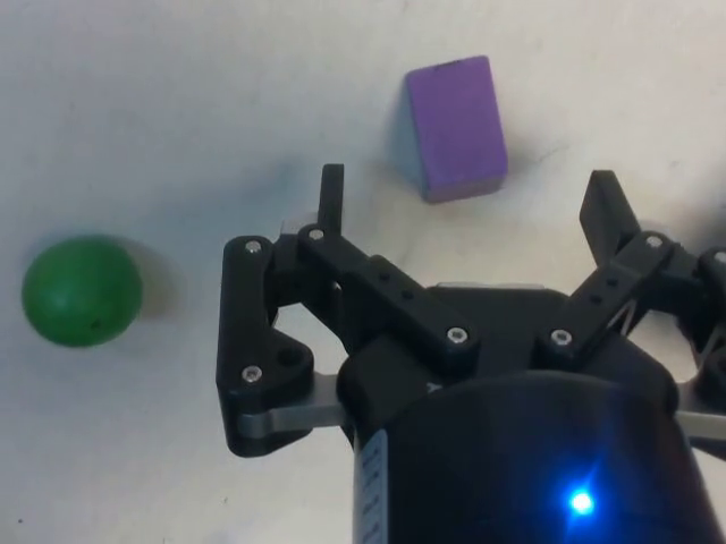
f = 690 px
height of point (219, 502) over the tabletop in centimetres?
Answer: 0
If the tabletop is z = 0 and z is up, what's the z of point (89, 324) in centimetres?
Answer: 4
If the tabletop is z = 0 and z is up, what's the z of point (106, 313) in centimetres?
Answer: 4
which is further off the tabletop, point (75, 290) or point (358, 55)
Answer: point (75, 290)
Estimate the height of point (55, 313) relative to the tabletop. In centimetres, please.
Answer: 4
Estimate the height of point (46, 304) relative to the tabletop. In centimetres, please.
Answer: 4
